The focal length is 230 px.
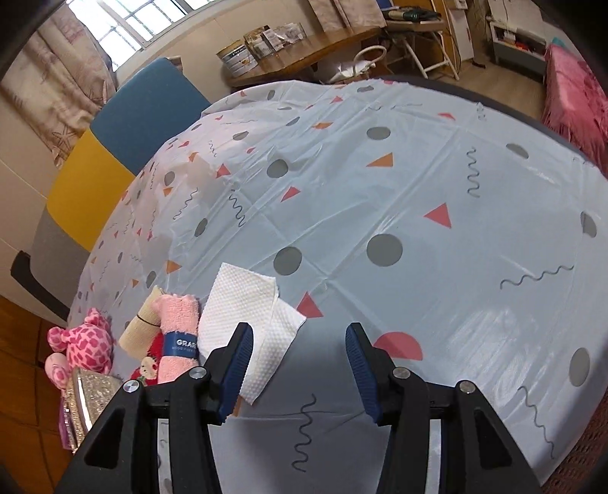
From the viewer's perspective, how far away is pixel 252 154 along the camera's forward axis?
0.312m

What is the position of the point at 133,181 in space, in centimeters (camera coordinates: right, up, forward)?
(-53.5, 27.3, 58.2)

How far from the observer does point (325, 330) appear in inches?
7.04

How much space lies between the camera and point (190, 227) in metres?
0.322

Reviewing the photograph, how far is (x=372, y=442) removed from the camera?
12.2 centimetres

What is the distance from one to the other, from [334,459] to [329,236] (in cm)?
19.1

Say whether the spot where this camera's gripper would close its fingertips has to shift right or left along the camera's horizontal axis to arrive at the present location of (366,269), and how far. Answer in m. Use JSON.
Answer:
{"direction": "right", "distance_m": 0.054}

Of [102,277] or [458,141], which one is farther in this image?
[102,277]

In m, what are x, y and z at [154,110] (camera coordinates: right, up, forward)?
(-0.500, 0.534, 0.556)

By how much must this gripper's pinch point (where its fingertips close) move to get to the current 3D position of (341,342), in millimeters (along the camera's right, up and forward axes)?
(31, -22, 39)

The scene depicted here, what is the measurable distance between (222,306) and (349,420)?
6.30 inches

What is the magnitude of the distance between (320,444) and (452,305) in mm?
141

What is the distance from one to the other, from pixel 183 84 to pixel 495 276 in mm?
947

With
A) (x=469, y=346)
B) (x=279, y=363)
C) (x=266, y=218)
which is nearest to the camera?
(x=469, y=346)

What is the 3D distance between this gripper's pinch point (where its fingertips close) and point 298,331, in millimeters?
62

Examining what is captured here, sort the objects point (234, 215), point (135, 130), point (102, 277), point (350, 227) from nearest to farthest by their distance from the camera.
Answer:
point (350, 227), point (234, 215), point (102, 277), point (135, 130)

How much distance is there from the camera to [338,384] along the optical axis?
0.154 meters

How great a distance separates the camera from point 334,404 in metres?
0.149

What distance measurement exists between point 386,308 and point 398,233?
0.217 feet

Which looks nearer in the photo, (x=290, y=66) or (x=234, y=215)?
(x=234, y=215)

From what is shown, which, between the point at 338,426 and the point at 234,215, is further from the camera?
the point at 234,215

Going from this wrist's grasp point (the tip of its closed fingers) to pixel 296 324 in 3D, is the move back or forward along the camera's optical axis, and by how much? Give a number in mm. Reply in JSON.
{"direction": "forward", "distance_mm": 61}

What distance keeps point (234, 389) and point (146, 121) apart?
0.884 meters

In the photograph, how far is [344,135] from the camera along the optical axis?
266mm

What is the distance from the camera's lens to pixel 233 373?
0.273ft

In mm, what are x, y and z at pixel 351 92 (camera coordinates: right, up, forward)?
(89, 293, 309)

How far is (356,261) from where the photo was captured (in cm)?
19.2
